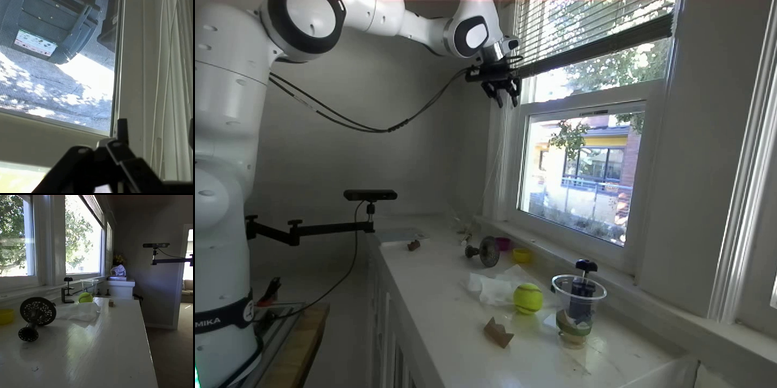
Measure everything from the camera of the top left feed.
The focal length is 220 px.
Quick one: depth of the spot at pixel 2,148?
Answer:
19.8 centimetres
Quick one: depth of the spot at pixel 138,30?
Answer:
33.8 centimetres
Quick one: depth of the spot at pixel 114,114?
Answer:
28.1 centimetres
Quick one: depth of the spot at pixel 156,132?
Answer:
27.3 centimetres
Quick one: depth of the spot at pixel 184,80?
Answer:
27.9 centimetres
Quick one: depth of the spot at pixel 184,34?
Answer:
31.2 centimetres
